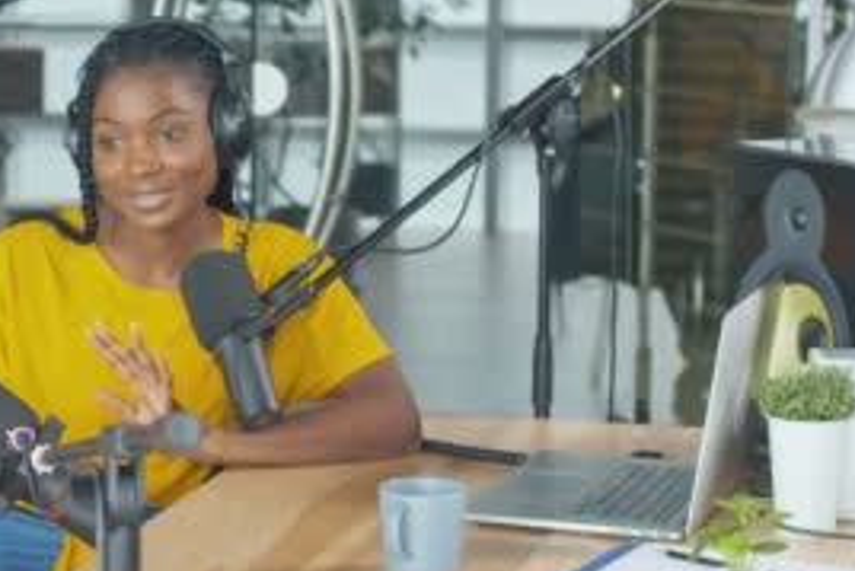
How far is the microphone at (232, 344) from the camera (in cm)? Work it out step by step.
Edge pixels: (205, 252), (267, 423)
Actual span across the view ≈ 17.9 cm
Span in pixels = √((267 − 205)² + (423 − 252)²) = 182 px
Focal length ≈ 2810 px
Depth = focal length × actual span / span in pixels = 2810 × 17.9 / 182 = 276.4 cm
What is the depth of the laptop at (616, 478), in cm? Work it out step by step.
Edge pixels: (468, 517), (768, 301)
Actual span across the view ≈ 38.6 cm
Span in pixels = √((768 − 468)² + (517 − 301)²) = 370 px
Depth = focal length × actual span / span in pixels = 2810 × 38.6 / 370 = 293.2 cm
